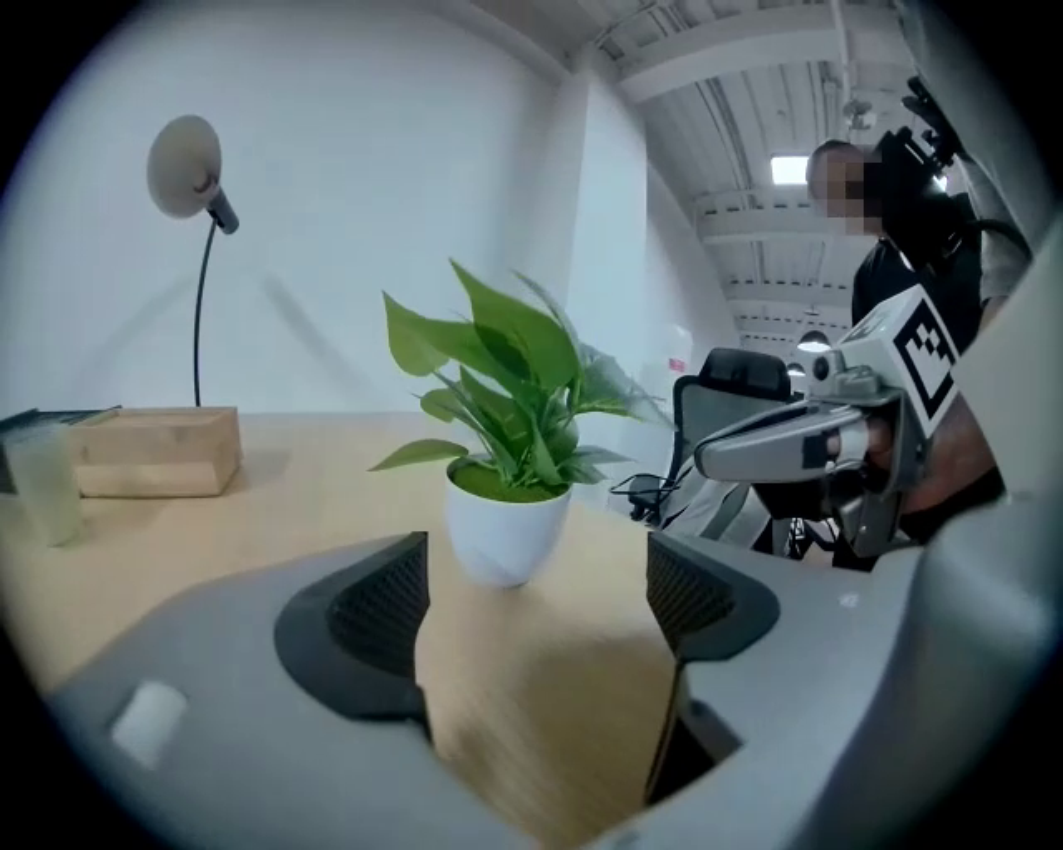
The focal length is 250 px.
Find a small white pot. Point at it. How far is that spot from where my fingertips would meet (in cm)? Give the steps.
Where the fingertips would meet: at (551, 536), depth ≈ 11.0 cm
Small white pot: at (504, 542), depth ≈ 15.5 cm
Forward = object depth − fingertip depth = 15.5 − 11.0 = 4.5 cm
Right of the fingertips ≈ -2.8 cm
Down from the fingertips ≈ 2.6 cm
Total distance = √(forward² + right² + down²) = √(4.5² + (-2.8)² + 2.6²) = 5.9 cm
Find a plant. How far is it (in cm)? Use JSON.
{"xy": [552, 379], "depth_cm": 15.5}
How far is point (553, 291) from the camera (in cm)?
78.6
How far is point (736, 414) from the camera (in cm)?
79.4
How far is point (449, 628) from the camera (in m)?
0.128
